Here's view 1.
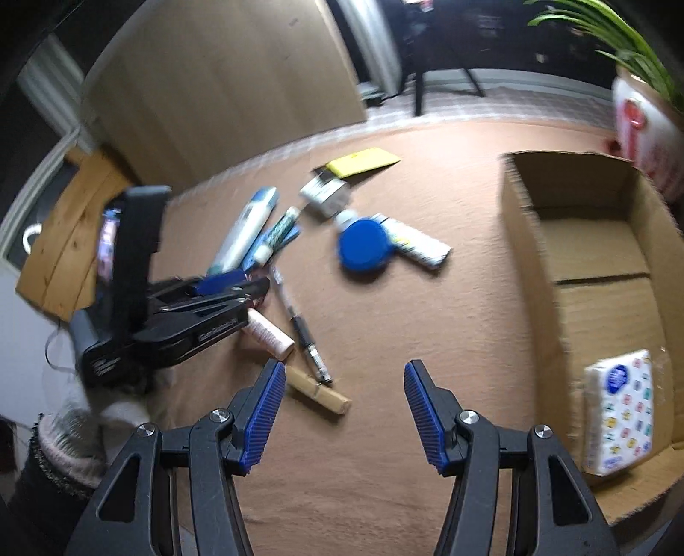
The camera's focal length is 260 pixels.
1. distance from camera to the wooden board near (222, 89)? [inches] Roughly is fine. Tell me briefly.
Looks like 12 inches.
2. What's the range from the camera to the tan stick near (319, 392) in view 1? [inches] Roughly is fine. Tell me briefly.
Roughly 8 inches from the viewpoint.
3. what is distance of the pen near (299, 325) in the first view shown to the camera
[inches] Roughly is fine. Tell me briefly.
Approximately 9 inches.
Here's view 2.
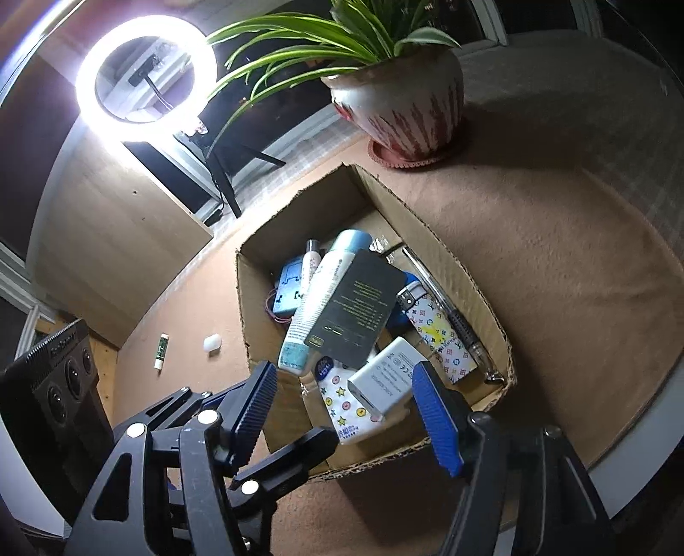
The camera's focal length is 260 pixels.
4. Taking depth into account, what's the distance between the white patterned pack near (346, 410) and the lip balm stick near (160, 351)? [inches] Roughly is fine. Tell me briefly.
Around 17 inches.
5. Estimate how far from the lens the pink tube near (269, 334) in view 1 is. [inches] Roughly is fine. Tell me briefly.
Looks like 8 inches.
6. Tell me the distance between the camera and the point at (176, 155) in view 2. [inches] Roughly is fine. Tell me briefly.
That's 17 inches.
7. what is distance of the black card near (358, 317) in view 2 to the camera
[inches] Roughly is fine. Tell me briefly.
The depth is 8 inches.
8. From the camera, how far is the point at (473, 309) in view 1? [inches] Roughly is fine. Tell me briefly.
Depth: 7 inches.
